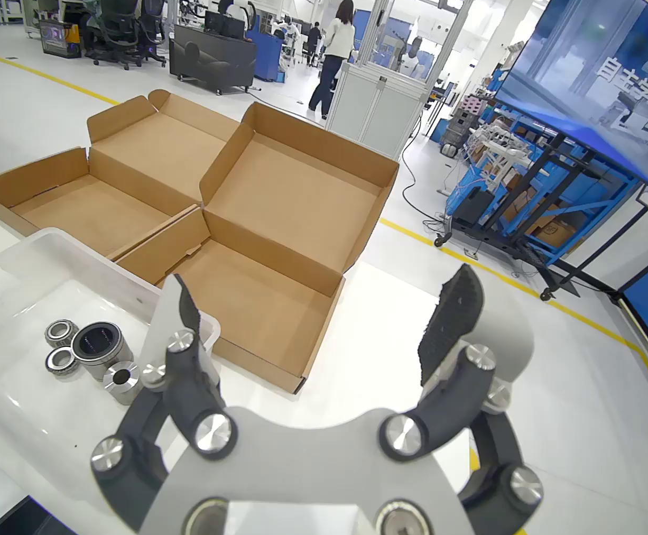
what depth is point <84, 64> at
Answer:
2.365 metres
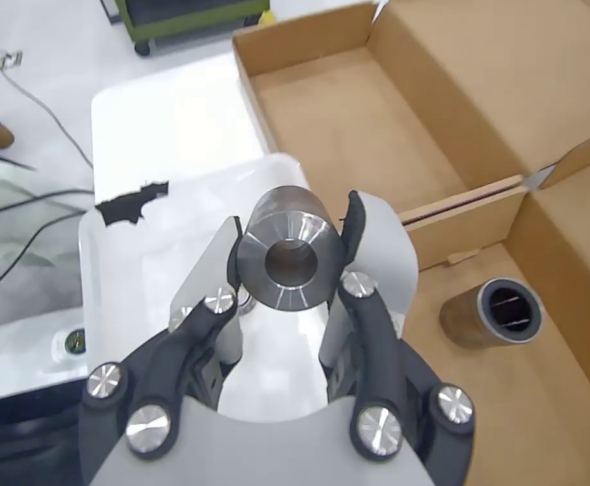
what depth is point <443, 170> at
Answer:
0.361 metres
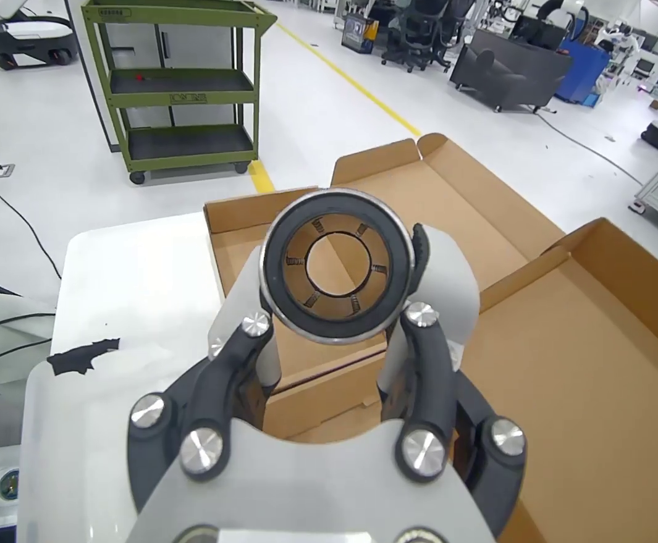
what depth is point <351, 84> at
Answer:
2.511 metres
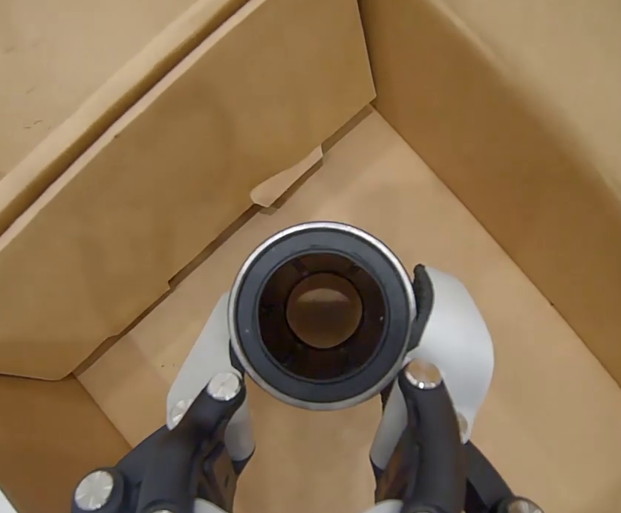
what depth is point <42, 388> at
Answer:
0.153 metres
